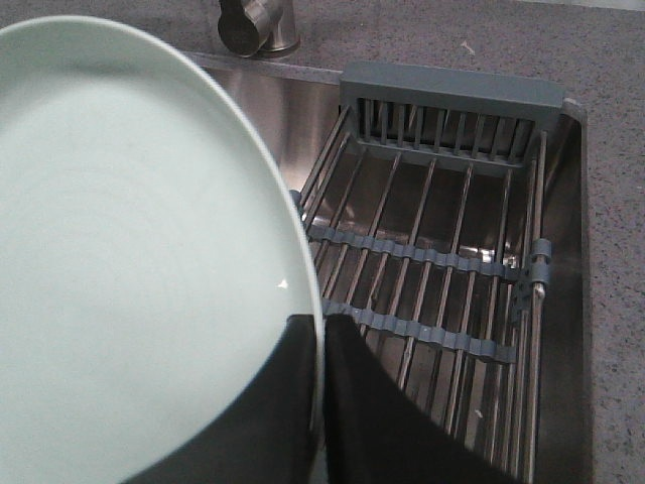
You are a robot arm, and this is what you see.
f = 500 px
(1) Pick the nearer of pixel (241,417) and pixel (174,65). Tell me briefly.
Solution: Comparing how far pixel (241,417) and pixel (174,65) are from the camera, the nearer is pixel (241,417).
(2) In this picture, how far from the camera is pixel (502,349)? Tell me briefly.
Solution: Relative to the camera, pixel (502,349) sits at a depth of 35 centimetres.
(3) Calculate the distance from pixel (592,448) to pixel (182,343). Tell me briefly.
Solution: The estimated distance from pixel (182,343) to pixel (592,448) is 21 centimetres.
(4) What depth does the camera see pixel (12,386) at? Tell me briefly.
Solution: The z-distance from the camera to pixel (12,386) is 16 centimetres.
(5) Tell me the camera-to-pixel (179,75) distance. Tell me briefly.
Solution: The range from the camera to pixel (179,75) is 15 centimetres.
